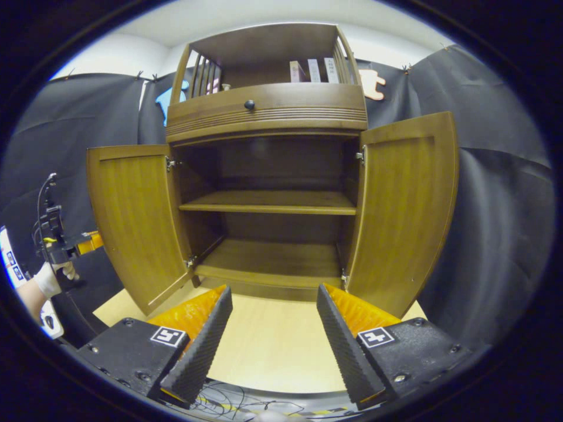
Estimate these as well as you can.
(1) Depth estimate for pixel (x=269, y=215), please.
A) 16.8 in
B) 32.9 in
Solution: B) 32.9 in
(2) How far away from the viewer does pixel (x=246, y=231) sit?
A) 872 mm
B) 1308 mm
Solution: A) 872 mm
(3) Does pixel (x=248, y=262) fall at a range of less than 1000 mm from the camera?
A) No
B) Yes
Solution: B) Yes
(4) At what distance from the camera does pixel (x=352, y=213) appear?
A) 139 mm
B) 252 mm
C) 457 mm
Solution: C) 457 mm
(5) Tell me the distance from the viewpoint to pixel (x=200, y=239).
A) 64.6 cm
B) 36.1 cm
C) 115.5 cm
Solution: A) 64.6 cm
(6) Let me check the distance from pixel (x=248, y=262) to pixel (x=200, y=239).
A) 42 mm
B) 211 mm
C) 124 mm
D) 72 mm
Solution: B) 211 mm
